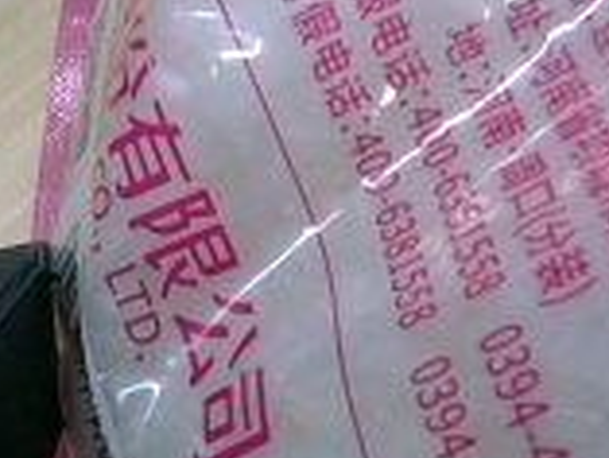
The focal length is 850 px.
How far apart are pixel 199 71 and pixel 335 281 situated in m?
0.020

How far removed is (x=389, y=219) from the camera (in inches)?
2.36

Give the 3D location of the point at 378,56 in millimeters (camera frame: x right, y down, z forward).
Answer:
(5, -13, 63)

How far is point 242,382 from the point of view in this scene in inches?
2.35

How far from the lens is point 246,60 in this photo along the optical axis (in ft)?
0.213

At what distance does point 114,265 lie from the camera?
6.6cm

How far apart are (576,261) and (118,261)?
0.034m

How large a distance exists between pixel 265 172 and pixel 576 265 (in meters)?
0.023

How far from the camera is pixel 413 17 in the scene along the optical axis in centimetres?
6.4

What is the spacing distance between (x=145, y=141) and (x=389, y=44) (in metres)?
0.020

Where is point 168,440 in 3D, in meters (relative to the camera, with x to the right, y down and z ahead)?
(-0.010, 0.016, 0.062)

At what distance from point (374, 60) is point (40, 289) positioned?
0.036 m

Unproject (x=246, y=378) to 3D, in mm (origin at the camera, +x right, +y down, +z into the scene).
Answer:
(-4, 11, 60)

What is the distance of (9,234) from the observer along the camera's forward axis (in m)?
0.126

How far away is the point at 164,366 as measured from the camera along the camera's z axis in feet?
0.207

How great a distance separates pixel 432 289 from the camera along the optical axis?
56 mm

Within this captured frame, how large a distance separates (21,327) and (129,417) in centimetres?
1.5

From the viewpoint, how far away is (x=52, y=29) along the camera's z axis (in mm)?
146
